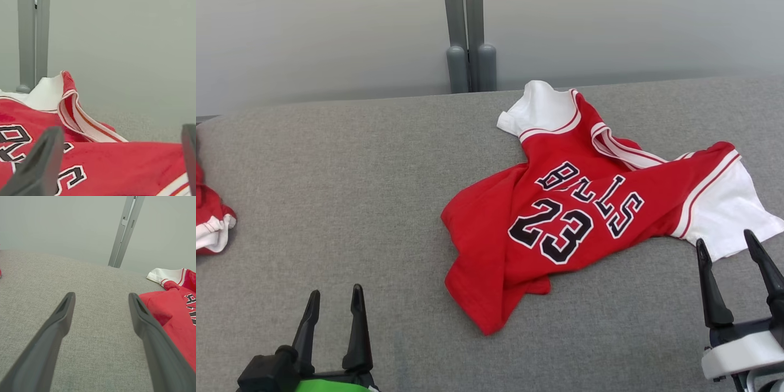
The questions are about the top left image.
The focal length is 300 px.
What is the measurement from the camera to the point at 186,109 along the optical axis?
0.755 m

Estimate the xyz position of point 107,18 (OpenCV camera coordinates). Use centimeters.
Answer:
(2.4, -18.3, 69.6)

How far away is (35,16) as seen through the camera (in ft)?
2.374

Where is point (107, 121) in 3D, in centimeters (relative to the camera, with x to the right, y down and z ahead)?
(1.5, 3.4, 42.0)

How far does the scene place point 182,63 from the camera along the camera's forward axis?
71.1 centimetres

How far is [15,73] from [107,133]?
1.727 feet

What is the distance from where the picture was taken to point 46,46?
2.462 ft

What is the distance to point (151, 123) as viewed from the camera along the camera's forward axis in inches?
16.97

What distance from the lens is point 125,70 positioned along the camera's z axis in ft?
2.429

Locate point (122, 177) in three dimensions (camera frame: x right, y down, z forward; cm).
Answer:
(2.3, 7.1, 26.3)

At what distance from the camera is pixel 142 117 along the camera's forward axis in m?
0.449

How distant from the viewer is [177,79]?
2.383 feet

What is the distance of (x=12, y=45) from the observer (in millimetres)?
762

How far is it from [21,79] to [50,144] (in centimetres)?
72.9

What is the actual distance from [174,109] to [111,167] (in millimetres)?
525

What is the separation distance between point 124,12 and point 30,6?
8.70 inches
